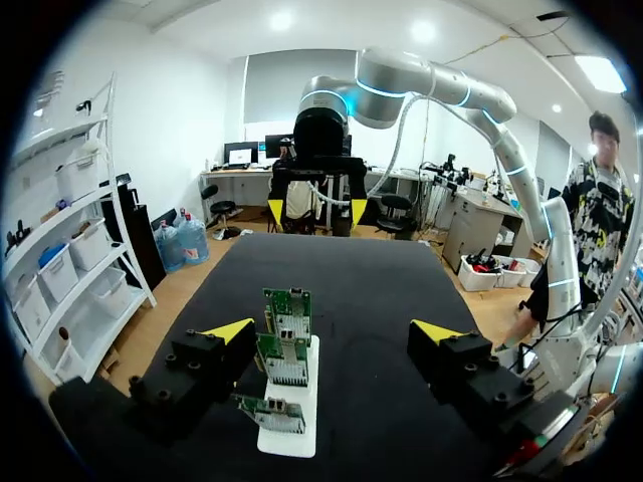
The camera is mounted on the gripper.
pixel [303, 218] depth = 6.8 feet
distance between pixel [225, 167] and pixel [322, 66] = 6.5 feet
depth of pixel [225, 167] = 8.4 feet
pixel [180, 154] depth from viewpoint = 6.0 feet
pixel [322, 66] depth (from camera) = 7.1 feet
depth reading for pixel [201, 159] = 7.4 feet
